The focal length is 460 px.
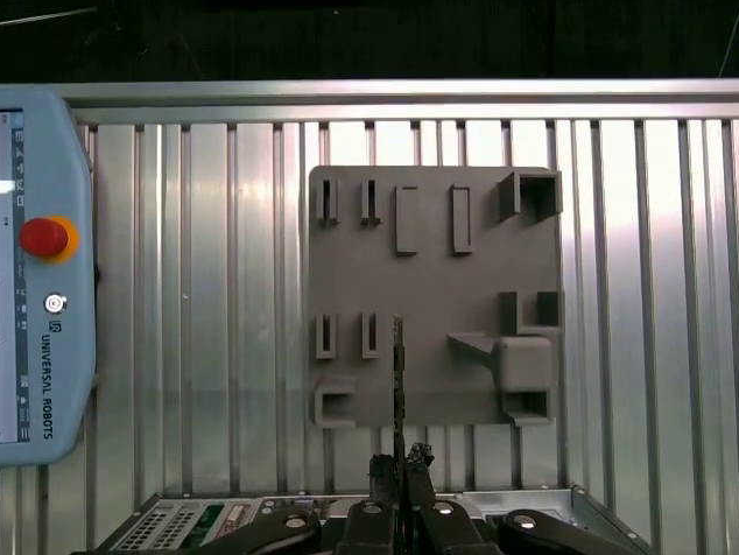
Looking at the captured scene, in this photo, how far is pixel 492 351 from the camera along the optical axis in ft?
0.856

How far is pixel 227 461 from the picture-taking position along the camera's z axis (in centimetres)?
37.9

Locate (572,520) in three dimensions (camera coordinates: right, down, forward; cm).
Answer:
(15.7, 18.7, 35.1)

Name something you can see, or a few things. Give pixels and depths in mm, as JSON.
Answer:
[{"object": "teach pendant", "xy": [42, 346], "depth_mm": 348}, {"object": "slatted table", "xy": [206, 287], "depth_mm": 386}]

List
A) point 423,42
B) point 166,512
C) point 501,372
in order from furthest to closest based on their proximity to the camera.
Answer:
point 423,42, point 166,512, point 501,372

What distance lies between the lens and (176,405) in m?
0.380

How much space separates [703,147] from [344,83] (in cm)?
32.1

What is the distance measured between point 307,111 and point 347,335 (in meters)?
0.193

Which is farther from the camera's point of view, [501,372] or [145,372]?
[145,372]

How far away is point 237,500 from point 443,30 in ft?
3.996

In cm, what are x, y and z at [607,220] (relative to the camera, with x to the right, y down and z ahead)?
(20.6, -4.9, 39.9)

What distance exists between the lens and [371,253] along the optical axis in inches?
15.14

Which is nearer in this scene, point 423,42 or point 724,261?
point 724,261

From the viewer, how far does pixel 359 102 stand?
401mm

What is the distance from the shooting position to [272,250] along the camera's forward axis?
1.276ft

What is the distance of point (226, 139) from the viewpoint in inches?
15.49

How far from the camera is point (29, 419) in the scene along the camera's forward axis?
0.345 meters

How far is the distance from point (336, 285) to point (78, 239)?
0.664 feet
